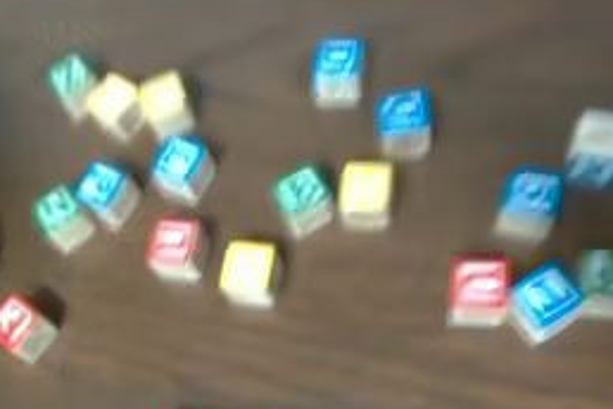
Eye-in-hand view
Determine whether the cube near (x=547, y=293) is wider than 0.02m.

Yep

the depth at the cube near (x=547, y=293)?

43.4cm

